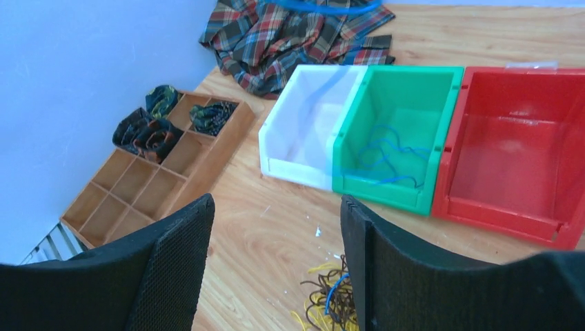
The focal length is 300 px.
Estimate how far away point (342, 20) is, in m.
0.60
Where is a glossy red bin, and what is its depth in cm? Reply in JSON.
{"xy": [510, 186], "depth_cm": 33.6}
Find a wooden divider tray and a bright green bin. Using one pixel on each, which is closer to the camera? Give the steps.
Wooden divider tray: at (125, 191), depth ≈ 56.7 cm
Bright green bin: at (403, 105), depth ≈ 44.0 cm
Depths: 44.0 < 56.7
Answer: bright green bin
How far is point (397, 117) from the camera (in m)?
0.45
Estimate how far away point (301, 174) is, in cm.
41.5
